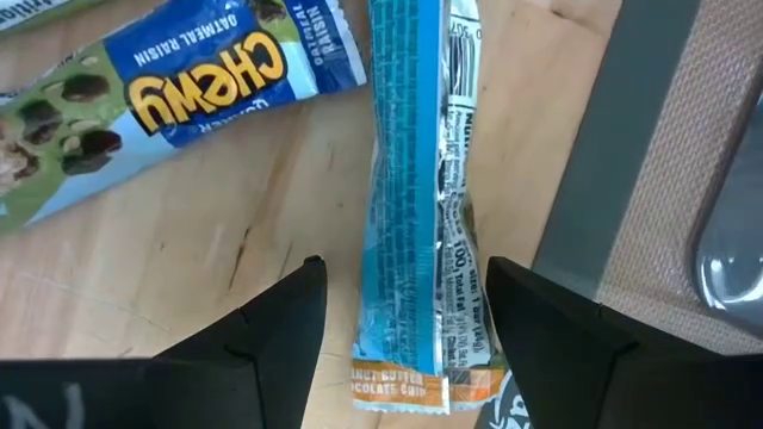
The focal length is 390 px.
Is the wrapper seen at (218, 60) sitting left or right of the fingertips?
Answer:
Left.
